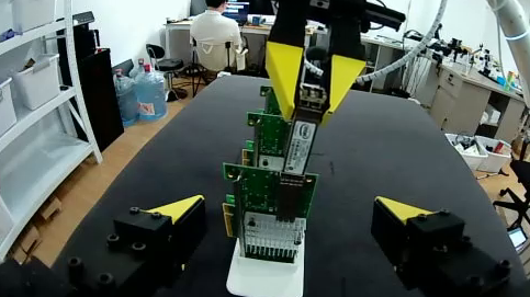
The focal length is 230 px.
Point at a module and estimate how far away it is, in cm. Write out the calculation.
Position in the image: (267, 209)
Opposite edges: (224, 164), (315, 185)
Size in the image = sqrt((315 - 224)**2 + (185 - 164)**2) = 93 px
Physical size ~ 6.5 cm
Distance from the camera = focal length * physical size / size in the image = 230 * 6.5 / 93 = 16.1 cm
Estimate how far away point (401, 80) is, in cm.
262.0
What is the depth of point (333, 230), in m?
0.271
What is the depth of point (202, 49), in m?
2.027
